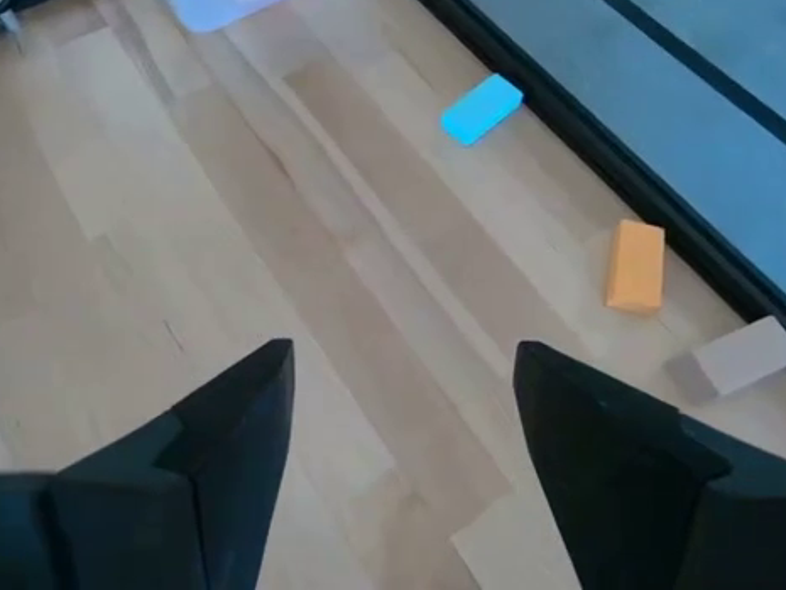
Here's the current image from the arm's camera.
### Which side of the orange block at pixel <638, 262>, left or right in the camera view, faces away from the pale wooden block at pixel <758, 350>? Format: JSON
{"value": "left"}

### Which vertical rule-of-thirds line is the pale wooden block at pixel <758, 350> farther from: right or left? Format: JSON
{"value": "left"}

### If you stood in front of the camera looking at it, would the orange block at pixel <638, 262> be on your left? Format: JSON
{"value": "yes"}

